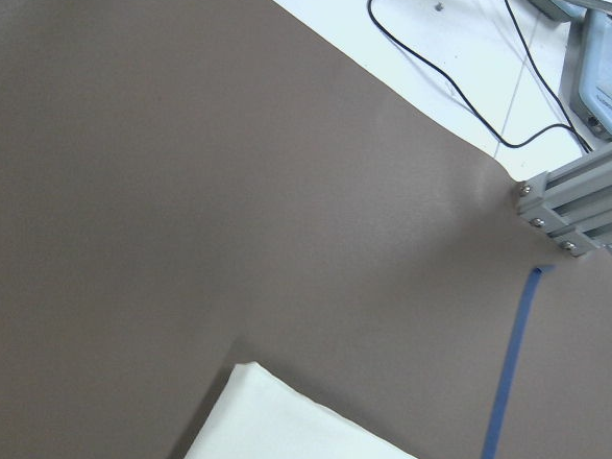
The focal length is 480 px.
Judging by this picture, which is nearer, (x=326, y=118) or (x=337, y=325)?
(x=337, y=325)

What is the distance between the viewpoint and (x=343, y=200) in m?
0.31

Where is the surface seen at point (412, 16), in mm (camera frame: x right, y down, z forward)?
(122, -244, 558)

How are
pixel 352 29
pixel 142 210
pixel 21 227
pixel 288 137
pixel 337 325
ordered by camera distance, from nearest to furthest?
pixel 21 227 < pixel 142 210 < pixel 337 325 < pixel 288 137 < pixel 352 29

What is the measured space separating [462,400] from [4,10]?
339mm

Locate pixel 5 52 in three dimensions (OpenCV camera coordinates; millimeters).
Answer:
(-153, -90, 250)

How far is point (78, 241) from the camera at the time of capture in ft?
0.77

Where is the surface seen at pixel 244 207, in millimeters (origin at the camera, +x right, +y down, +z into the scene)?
(-35, -13, 278)

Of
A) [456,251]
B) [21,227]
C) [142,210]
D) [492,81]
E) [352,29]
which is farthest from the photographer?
[492,81]

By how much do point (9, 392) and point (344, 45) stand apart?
422 millimetres

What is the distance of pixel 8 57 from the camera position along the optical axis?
0.820 ft

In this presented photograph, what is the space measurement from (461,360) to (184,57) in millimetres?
253

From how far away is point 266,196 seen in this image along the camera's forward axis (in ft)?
0.94

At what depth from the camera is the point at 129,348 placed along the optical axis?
0.23 metres

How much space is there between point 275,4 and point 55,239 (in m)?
0.21

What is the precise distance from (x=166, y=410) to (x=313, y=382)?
0.254 feet

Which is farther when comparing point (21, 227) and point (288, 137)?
point (288, 137)

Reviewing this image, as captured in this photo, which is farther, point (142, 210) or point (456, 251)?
point (456, 251)

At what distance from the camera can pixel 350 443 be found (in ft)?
0.85

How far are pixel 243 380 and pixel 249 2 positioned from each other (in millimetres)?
242

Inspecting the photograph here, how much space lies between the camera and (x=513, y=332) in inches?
13.02

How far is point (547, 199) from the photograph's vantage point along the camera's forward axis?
13.41 inches

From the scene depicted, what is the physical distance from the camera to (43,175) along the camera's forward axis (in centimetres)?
23.8
